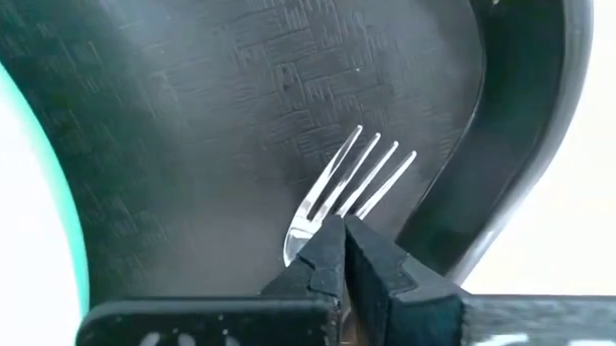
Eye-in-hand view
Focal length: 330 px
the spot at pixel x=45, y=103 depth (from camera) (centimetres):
10.7
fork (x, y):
x=343, y=184
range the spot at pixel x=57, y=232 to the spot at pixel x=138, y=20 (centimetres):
6.6
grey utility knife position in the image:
Not in view.
